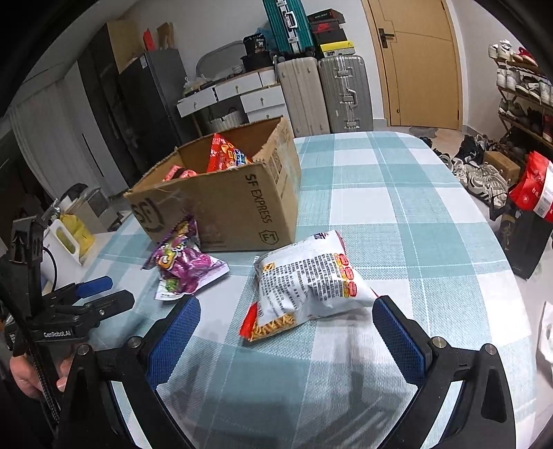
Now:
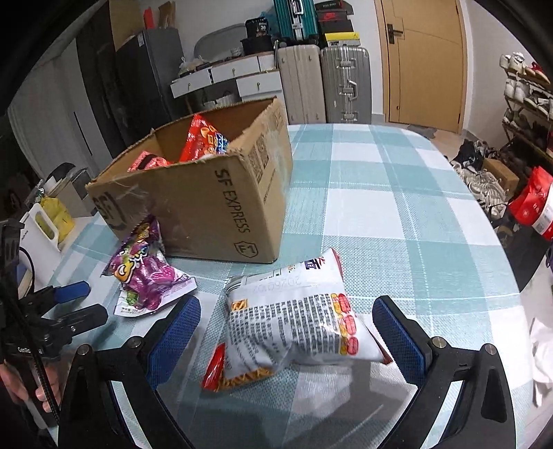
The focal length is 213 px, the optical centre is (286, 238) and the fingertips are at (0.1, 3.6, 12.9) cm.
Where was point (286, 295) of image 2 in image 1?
[302, 256]
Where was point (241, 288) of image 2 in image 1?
[269, 257]
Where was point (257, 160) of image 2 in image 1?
[274, 167]
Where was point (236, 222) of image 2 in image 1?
[261, 214]
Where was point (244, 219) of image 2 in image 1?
[267, 211]
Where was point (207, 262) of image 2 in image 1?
[235, 253]
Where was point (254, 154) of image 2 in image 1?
[272, 163]
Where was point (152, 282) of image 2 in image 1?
[192, 267]
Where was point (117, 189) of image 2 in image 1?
[158, 195]
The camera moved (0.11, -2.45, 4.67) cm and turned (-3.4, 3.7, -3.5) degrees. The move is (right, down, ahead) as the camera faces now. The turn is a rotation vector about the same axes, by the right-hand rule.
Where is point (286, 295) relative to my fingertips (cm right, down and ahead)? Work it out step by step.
In image 1: (302, 256)
Lens distortion: small
With the camera's turn undone = (302, 256) rotated by (3.4, -3.7, 3.5) degrees = (287, 244)
Parallax in y = 244 - 295 = -51 px
Pixels from centre = 244 - 238 = 6 px
Depth = (focal length · move down - pixels from centre · move ahead) / parallax = (213 · (-2.45) - 6 · 4.67) / (-51) = (-521.85 - 28.02) / (-51) = -549.87 / (-51) = 10.8 cm
Right of the camera = (x - centre x) · depth / focal length = (286 - 286) · 10.8 / 213 = 0.0 cm
Down from the camera = (y - centre y) · depth / focal length = (295 - 238) · 10.8 / 213 = 2.9 cm
Offset = (right, down, depth) - fingertips = (0.0, 2.9, 10.8) - (0.1, 3.6, 12.9) = (-0.1, -0.7, -2.1) cm
Between the fingers? maybe
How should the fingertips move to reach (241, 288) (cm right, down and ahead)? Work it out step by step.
In image 1: (269, 257)
Lens distortion: small
With the camera's turn undone = (269, 257) rotated by (3.4, -3.7, 3.5) degrees = (254, 243)
Parallax in y = 243 - 288 = -45 px
Pixels from centre = 243 - 238 = 5 px
Depth = (focal length · move down - pixels from centre · move ahead) / parallax = (213 · (-2.45) - 5 · 4.67) / (-45) = (-521.85 - 23.35) / (-45) = -545.2 / (-45) = 12.1 cm
Right of the camera ≈ -2.6 cm
Down from the camera ≈ 3.0 cm
Offset = (right, down, depth) - fingertips = (-2.6, 3.0, 12.1) - (0.1, 3.6, 12.9) = (-2.7, -0.6, -0.8) cm
Between the fingers? maybe
